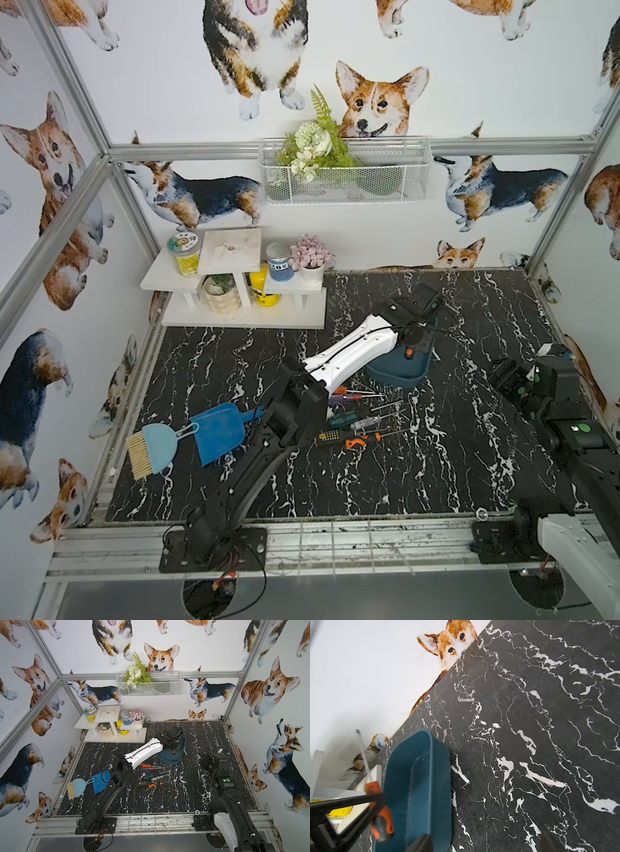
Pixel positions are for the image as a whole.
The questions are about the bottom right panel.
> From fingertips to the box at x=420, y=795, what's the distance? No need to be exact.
~13 inches
